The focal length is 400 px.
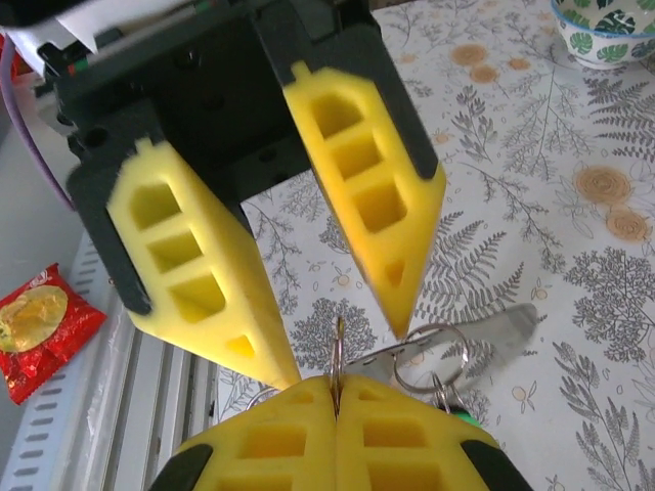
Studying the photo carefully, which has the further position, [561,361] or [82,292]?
[82,292]

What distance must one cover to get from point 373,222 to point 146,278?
0.053 metres

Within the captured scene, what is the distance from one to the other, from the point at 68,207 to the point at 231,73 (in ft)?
1.252

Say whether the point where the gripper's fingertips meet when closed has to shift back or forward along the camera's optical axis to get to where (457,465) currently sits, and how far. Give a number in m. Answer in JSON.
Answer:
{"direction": "back", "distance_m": 0.036}

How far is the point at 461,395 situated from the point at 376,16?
0.481 metres

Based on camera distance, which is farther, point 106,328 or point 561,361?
point 106,328

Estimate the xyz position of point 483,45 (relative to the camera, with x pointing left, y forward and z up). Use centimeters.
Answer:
(-17.4, 44.9, 22.7)

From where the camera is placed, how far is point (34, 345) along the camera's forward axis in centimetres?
31.1

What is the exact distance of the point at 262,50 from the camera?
106 millimetres

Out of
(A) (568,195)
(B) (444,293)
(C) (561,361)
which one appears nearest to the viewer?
(C) (561,361)

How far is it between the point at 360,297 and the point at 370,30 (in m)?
0.232

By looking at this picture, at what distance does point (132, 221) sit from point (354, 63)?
0.063 meters

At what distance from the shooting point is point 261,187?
0.484 feet

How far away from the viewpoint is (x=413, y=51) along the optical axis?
0.468 meters

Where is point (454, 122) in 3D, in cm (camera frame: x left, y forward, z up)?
(-12.2, 39.1, 12.1)

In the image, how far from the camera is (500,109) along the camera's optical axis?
0.389 meters

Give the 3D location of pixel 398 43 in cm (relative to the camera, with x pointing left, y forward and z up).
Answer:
(-8.3, 48.3, 24.6)

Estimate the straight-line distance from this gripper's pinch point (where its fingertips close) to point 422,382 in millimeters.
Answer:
189

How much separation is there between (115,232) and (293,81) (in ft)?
0.176

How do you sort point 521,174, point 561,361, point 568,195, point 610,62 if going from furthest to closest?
point 610,62
point 521,174
point 568,195
point 561,361

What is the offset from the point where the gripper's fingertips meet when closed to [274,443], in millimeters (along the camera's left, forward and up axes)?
(11, -21, 0)

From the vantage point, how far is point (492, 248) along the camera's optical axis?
1.013 feet

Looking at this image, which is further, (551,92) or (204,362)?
(551,92)

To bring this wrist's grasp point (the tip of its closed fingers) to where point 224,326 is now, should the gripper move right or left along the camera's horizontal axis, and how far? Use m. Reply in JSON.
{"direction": "left", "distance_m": 0.025}

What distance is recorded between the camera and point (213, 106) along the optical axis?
0.114m

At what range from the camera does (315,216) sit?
0.359m

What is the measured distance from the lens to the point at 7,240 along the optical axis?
0.417 meters
